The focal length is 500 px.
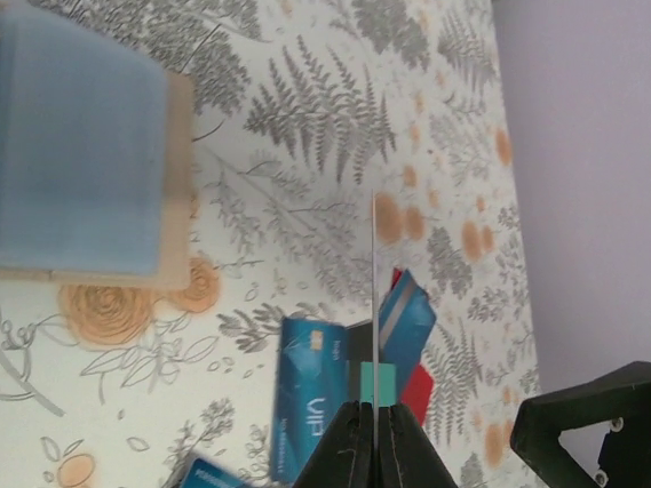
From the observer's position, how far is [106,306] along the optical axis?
0.21 m

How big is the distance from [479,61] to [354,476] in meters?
0.59

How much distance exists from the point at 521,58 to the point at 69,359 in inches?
26.56

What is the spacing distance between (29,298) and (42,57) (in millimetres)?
89

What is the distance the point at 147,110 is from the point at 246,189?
0.07 m

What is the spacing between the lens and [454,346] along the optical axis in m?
0.42

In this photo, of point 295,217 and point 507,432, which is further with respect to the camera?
point 507,432

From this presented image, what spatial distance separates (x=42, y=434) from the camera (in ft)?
0.61

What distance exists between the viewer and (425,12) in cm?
47.8

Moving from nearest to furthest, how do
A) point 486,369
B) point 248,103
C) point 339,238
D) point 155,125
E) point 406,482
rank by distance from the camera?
point 406,482
point 155,125
point 248,103
point 339,238
point 486,369

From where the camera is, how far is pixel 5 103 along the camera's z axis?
181 millimetres

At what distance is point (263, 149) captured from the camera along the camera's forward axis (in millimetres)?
290

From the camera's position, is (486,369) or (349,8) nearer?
(349,8)

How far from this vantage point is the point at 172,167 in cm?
23.2

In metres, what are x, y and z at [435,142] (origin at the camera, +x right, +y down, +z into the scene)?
(0.102, -0.094, 0.452)

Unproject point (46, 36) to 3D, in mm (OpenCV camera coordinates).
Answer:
(-103, -78, 193)

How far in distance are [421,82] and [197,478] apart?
1.217ft

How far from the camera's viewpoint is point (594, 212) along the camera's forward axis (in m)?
0.60

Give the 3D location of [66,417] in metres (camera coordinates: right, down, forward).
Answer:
(-0.096, 0.065, 0.192)

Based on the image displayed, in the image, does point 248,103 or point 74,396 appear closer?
point 74,396

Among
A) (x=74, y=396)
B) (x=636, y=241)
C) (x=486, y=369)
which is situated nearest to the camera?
(x=74, y=396)

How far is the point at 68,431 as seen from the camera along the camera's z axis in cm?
19.1

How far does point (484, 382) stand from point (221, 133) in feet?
1.11
